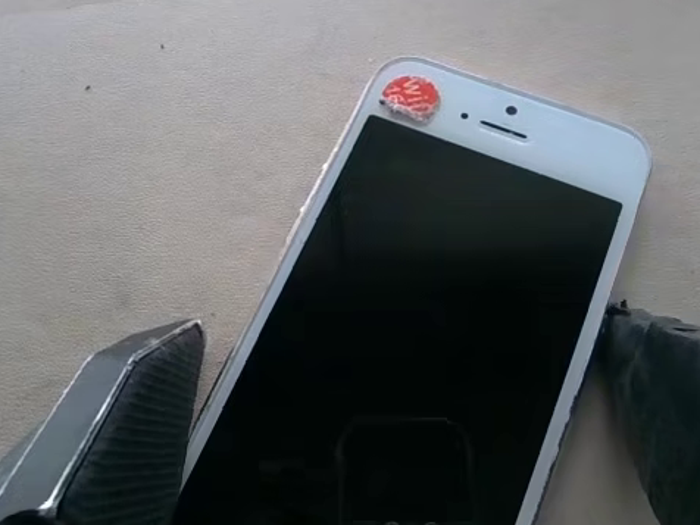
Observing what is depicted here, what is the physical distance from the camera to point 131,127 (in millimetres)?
131

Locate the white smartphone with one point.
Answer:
(419,337)

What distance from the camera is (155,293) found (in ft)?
0.372

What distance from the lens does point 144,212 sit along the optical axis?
121mm

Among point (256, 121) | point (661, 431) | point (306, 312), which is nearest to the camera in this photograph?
point (661, 431)

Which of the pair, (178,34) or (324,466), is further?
(178,34)

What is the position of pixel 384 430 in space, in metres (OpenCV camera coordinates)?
(0.006, 0.028, 0.095)

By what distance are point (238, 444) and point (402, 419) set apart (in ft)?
0.090

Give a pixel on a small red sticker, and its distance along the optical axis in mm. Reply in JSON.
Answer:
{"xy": [411, 94], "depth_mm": 123}

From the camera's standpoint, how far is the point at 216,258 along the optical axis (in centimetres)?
11.6

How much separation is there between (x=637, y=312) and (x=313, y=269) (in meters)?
0.056

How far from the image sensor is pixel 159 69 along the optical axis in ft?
0.453

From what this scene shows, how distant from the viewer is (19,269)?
0.382ft

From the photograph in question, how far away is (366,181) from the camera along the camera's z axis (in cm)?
11.6

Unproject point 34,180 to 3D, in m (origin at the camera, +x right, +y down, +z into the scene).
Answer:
(-0.069, -0.018, 0.126)

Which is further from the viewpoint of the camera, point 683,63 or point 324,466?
point 683,63

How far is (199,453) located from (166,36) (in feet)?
0.333

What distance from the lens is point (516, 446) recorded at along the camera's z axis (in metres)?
0.092

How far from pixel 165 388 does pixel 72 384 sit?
13mm
